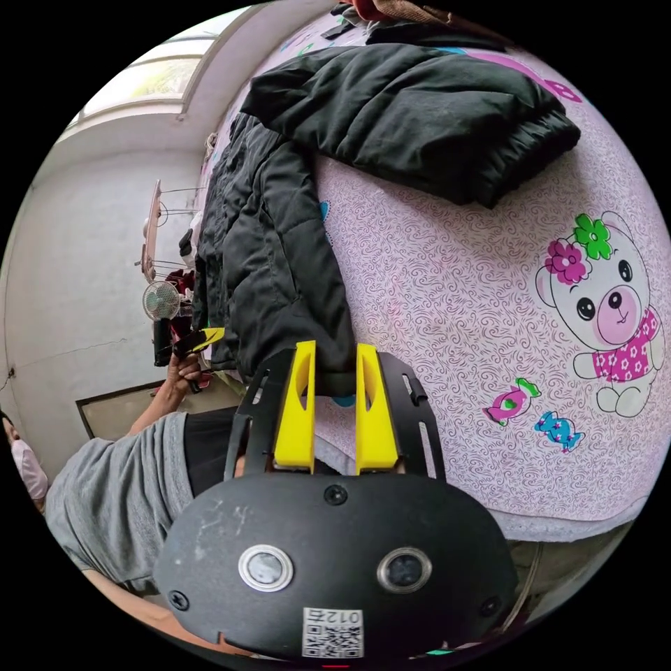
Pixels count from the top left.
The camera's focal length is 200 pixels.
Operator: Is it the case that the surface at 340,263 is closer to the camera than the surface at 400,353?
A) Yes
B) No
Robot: B)
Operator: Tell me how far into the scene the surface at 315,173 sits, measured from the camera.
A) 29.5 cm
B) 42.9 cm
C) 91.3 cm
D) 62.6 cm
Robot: A)
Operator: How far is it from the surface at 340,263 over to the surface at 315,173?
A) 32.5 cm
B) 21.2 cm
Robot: B)
